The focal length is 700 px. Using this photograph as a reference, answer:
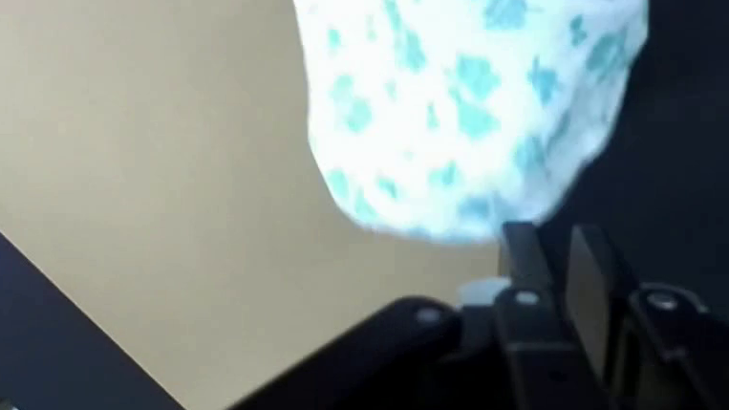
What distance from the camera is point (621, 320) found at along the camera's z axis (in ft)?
0.42

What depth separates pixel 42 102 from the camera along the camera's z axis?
447 mm

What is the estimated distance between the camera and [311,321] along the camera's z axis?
0.51 m

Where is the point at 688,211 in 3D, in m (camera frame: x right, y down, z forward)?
(0.198, 0.004, 0.413)

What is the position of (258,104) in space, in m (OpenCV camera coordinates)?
(-0.062, -0.060, 0.423)

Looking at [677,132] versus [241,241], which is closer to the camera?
[677,132]

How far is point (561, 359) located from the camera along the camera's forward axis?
0.10 metres

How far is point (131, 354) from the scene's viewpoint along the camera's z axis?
561 millimetres

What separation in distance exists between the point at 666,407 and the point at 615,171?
324 millimetres

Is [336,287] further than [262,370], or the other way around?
[262,370]

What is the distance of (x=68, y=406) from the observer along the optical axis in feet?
2.00

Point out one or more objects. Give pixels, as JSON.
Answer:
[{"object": "cloth", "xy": [435, 75]}]

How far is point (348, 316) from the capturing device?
504 mm

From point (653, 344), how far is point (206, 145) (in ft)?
1.21

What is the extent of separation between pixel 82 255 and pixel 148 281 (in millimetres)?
47

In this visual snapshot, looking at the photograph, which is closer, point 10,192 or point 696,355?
point 696,355

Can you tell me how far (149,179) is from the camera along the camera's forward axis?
1.533ft

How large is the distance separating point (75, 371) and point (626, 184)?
44.6cm
